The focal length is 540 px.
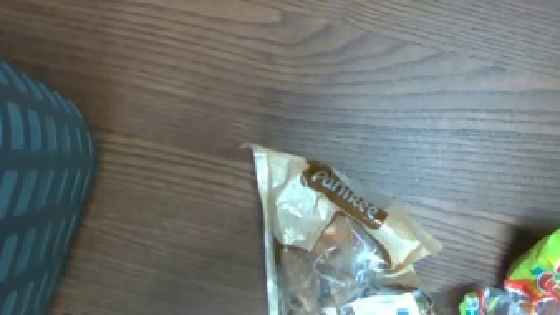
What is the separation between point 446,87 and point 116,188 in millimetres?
271

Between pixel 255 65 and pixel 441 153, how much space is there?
16.4 centimetres

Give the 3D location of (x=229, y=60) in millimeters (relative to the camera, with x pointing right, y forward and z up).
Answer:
(-38, 434, 76)

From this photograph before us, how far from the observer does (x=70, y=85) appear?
0.442 m

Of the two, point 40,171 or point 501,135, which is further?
point 501,135

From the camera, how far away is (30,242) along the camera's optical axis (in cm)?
33.8

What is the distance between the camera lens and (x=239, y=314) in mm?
431

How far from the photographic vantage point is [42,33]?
0.444 metres

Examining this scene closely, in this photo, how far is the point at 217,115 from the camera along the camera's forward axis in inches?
17.08

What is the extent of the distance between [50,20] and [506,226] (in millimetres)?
393

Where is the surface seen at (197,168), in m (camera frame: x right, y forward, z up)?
(-0.062, 0.434, -0.008)

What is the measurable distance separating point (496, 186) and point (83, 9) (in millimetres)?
354

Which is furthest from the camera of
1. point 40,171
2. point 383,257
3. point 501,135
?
point 501,135

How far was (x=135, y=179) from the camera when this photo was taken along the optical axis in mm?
437

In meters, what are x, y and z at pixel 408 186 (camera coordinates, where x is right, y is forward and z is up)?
(0.103, 0.423, -0.023)

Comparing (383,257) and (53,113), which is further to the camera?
(383,257)

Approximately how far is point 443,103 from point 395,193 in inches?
3.24

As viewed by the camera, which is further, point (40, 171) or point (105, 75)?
point (105, 75)

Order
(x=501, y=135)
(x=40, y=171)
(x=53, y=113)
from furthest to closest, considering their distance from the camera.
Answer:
(x=501, y=135)
(x=53, y=113)
(x=40, y=171)

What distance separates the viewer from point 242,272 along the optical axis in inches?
16.96

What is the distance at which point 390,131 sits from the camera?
1.393ft

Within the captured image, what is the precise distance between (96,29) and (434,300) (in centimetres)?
34.1

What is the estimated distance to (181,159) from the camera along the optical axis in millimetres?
435
